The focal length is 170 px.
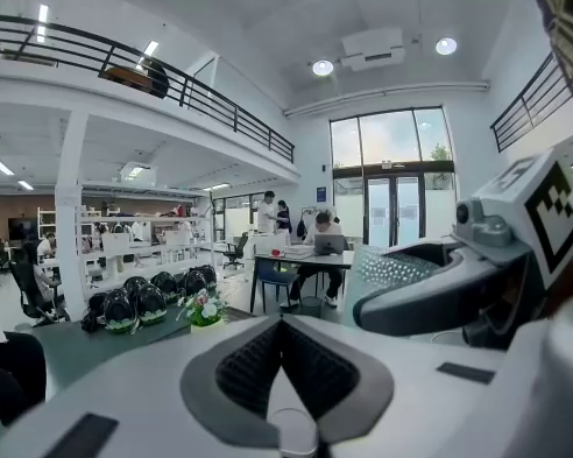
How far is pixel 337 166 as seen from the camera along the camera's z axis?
199.77 inches

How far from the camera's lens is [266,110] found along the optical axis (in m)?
4.431

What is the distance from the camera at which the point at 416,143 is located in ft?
13.146

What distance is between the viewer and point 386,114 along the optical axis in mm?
4331

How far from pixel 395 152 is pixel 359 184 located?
1.412m

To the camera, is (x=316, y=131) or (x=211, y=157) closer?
(x=211, y=157)

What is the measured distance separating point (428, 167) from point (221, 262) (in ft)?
21.641

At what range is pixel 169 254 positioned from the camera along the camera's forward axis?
15.321ft

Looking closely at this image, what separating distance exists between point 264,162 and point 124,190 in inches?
112.39

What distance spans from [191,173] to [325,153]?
401.5 centimetres

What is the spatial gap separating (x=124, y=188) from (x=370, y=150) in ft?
18.611

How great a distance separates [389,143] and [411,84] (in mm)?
1792

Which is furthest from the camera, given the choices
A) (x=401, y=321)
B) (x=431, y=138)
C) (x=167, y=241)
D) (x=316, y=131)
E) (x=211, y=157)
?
(x=316, y=131)

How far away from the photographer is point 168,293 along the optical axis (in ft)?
6.303

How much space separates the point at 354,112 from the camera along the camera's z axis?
15.311 feet

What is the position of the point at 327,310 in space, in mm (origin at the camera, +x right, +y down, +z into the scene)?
(517, 1012, 2041)

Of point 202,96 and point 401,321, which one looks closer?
point 401,321

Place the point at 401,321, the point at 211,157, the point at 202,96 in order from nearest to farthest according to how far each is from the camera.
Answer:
1. the point at 401,321
2. the point at 202,96
3. the point at 211,157

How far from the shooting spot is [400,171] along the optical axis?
4271 mm

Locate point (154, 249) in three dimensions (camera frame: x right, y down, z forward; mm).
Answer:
(-1840, 298, 2079)

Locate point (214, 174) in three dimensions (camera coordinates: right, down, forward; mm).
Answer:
(-2126, -1638, 4855)

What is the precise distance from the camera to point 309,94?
4939 mm
